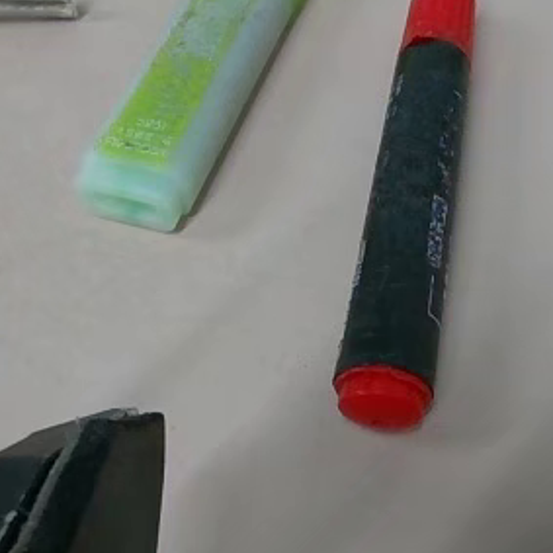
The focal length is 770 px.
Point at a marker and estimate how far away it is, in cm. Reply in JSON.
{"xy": [409, 262], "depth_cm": 13.1}
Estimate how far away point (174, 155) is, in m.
0.150
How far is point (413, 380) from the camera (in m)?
0.120
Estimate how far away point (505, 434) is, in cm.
13.1
